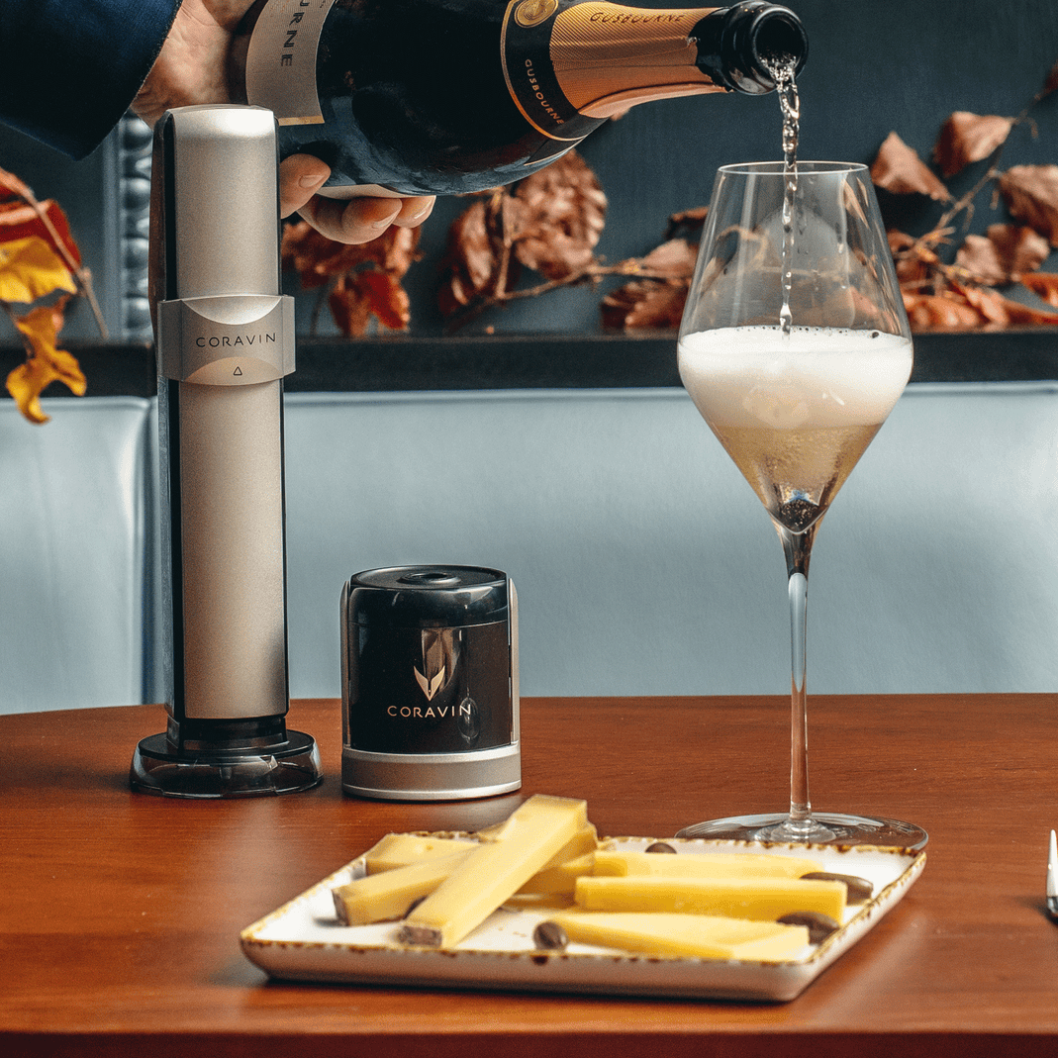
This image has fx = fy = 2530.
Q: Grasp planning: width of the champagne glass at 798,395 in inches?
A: 2.8
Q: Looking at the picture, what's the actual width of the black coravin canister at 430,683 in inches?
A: 2.5
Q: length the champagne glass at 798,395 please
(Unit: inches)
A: 9.1
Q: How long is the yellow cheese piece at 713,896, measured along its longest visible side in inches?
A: 3.0
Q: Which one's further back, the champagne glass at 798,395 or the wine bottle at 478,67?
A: wine bottle
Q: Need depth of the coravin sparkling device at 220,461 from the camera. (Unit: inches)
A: 36.3
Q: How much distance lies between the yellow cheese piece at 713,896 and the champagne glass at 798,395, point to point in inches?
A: 8.1
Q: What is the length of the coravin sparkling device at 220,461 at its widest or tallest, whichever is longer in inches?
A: 9.9
